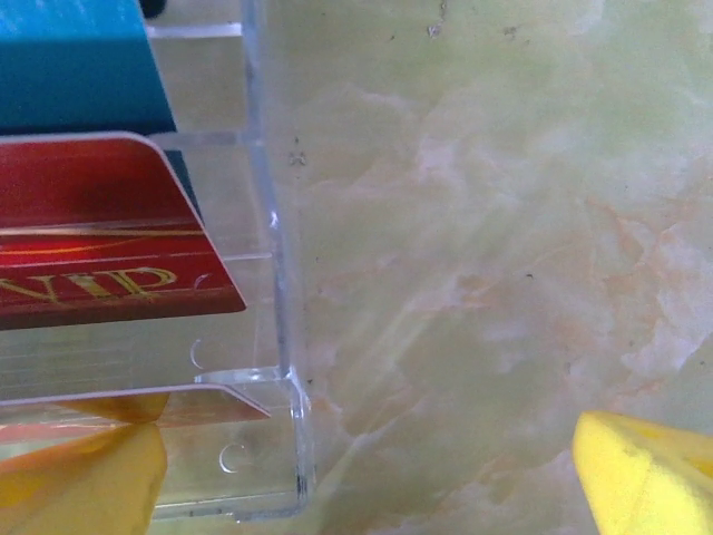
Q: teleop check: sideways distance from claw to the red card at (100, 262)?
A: Left: 4.9 cm.
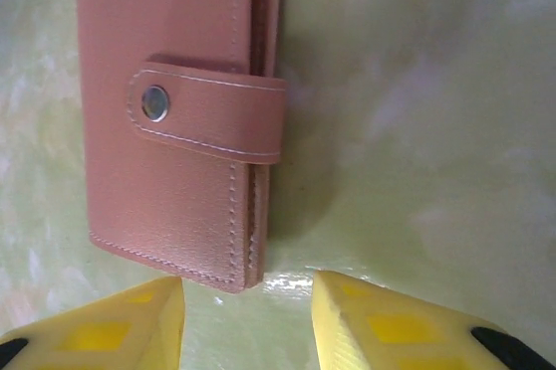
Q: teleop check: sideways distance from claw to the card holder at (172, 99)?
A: Left: 2.0 cm.
